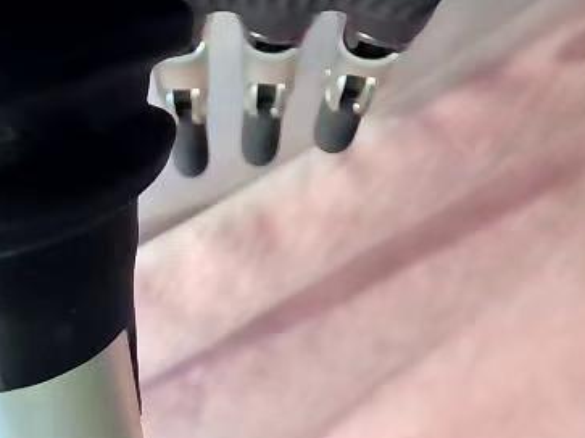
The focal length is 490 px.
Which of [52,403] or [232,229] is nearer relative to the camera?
[52,403]

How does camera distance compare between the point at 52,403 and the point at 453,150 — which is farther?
the point at 453,150

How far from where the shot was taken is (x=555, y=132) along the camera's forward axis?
0.302 metres

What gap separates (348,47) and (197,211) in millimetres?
156

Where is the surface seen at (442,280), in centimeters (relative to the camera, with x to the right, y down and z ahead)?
(9.1, 3.8, 30.7)

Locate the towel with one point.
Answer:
(479,300)

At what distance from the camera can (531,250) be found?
0.313 m

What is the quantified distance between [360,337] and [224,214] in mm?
113

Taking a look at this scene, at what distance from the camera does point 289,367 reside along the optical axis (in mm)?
301

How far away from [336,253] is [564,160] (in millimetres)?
148

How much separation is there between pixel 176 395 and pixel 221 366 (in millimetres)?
33

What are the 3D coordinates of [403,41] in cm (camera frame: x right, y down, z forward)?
(2.5, -4.0, 11.2)

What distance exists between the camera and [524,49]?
0.934 feet

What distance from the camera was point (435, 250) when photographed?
30.4 cm

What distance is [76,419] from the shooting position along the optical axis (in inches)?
2.98

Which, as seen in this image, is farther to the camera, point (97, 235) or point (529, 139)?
point (529, 139)

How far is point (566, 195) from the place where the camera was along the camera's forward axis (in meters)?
0.311

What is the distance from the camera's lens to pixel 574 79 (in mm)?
295
